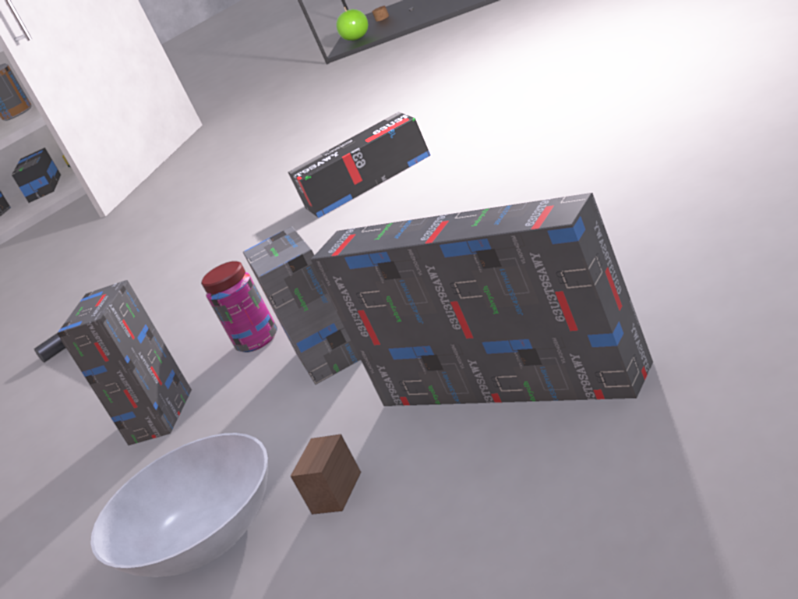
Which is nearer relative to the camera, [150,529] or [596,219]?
[596,219]

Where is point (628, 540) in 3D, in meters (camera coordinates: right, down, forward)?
(0.178, 0.186, 0.861)

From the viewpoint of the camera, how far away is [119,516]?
1.12 meters

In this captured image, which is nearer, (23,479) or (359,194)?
(23,479)

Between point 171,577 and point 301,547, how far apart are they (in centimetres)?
14.1

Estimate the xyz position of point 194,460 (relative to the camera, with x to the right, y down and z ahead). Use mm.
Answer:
(-213, 168, 1159)

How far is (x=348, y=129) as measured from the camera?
2077 mm

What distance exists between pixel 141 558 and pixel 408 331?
1.125 ft

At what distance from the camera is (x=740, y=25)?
1.72 m

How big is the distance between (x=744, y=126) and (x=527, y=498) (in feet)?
2.24

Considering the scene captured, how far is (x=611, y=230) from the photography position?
1.31 m

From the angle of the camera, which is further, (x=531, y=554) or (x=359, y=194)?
(x=359, y=194)

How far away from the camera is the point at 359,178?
174.4cm

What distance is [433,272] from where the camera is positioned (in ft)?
3.39

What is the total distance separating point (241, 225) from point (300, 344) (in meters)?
0.65

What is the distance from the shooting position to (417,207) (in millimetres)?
1614

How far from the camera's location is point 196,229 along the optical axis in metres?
1.93
